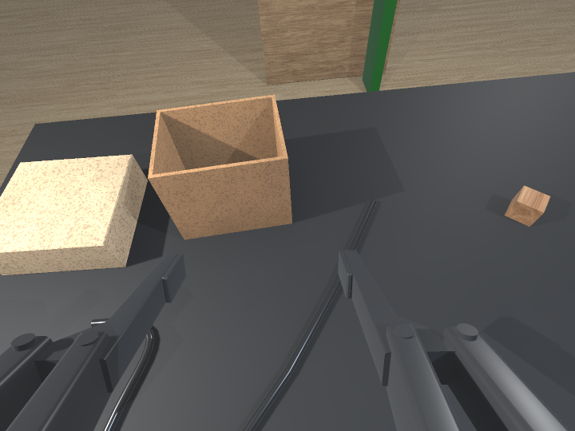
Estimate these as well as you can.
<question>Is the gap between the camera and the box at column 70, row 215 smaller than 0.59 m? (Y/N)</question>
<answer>Y</answer>
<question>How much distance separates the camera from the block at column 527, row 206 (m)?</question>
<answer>About 0.275 m.</answer>
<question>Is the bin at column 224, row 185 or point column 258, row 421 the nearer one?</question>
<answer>That would be point column 258, row 421.</answer>
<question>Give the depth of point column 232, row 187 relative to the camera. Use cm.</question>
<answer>Point column 232, row 187 sits about 25.0 cm away.</answer>
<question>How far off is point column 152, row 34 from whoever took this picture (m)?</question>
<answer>I'd estimate 2.376 m.</answer>
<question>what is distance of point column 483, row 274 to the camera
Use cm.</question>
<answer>Estimated at 26.4 cm.</answer>
